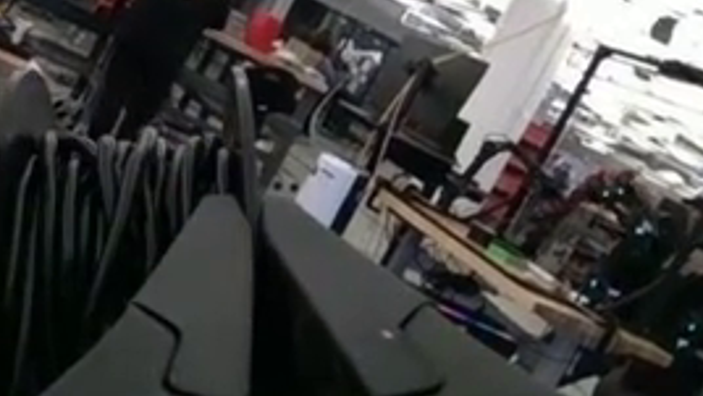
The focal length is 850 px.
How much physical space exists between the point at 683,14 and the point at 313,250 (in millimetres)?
5338

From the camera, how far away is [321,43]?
513.9 centimetres

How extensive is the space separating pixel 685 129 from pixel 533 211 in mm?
769

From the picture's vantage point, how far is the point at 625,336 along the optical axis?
3.337 metres

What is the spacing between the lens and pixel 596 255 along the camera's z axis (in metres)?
3.629

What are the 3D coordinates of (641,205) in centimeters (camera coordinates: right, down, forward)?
(110.9, 1.3, 368.4)

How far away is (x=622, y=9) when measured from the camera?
16.518ft

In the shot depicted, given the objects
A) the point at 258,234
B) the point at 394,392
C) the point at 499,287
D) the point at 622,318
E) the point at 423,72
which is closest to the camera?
the point at 394,392

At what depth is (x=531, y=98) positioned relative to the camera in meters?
4.647

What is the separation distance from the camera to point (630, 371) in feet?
11.687

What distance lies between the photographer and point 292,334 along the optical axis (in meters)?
0.080

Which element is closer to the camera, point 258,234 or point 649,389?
point 258,234

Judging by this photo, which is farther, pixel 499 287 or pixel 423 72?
pixel 423 72

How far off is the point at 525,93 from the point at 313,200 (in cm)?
242.8

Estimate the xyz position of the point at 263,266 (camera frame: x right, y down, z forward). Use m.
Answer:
(-0.009, 0.007, 0.087)

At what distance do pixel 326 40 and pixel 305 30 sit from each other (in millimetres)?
148

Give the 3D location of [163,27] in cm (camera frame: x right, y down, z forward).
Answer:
(-85.8, -78.2, 377.3)

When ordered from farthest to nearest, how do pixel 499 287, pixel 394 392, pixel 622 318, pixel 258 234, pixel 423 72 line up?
1. pixel 423 72
2. pixel 622 318
3. pixel 499 287
4. pixel 258 234
5. pixel 394 392

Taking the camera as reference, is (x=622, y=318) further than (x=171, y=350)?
Yes

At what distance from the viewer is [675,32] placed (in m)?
5.074

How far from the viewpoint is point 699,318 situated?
12.077 feet

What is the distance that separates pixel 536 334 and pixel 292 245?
11.201ft
